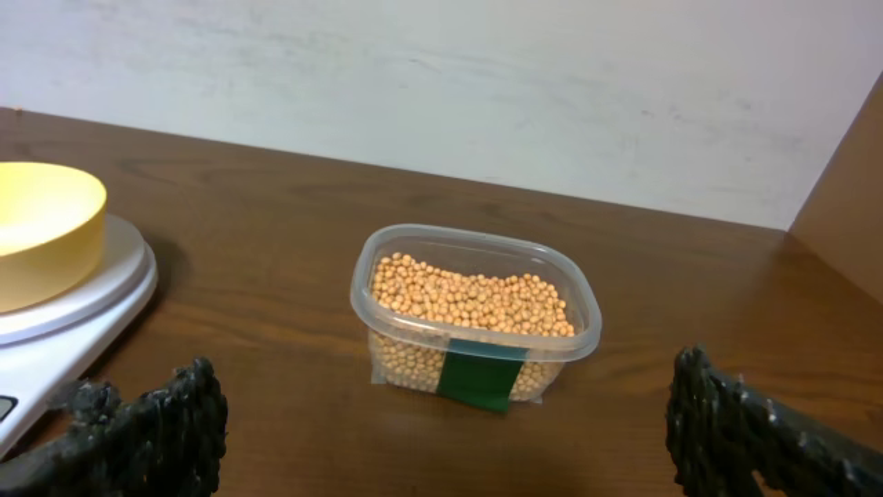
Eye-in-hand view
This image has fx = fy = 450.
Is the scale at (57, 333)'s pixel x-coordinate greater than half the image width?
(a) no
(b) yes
a
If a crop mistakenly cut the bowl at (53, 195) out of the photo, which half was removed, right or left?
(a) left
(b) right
a
